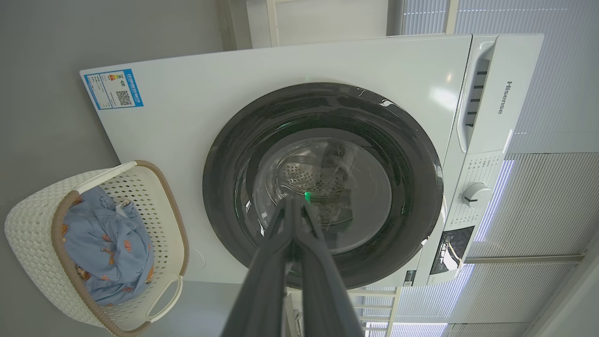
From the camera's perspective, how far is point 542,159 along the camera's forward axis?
128.1 cm

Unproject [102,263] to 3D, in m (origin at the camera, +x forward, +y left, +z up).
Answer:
(0.380, 0.337, -0.166)

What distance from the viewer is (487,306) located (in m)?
1.90

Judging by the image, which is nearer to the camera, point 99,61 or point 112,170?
point 112,170

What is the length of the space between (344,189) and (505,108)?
1.061 feet

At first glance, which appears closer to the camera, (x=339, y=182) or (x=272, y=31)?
(x=339, y=182)

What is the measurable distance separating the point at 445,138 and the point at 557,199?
5.548 ft

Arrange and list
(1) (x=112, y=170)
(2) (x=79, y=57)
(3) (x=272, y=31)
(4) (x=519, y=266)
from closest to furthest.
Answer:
1. (1) (x=112, y=170)
2. (2) (x=79, y=57)
3. (3) (x=272, y=31)
4. (4) (x=519, y=266)

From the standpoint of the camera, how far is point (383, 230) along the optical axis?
0.49m

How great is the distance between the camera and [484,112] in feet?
1.27

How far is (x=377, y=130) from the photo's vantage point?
0.39 metres

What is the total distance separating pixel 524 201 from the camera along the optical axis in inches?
55.44

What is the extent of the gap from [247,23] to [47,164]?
0.94 metres

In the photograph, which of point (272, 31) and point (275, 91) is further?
point (272, 31)

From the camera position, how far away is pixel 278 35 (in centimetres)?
104.4

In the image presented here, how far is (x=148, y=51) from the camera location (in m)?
0.60

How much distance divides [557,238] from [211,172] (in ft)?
7.54

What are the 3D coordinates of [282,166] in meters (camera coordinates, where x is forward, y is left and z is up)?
(0.494, 0.036, -0.002)

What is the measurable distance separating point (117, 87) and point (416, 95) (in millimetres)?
524

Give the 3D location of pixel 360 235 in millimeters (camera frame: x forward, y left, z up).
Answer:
(521, -135, -157)

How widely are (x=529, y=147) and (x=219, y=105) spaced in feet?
5.50

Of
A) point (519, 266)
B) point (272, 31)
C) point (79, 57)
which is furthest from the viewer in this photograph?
point (519, 266)

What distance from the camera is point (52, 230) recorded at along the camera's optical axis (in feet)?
0.90
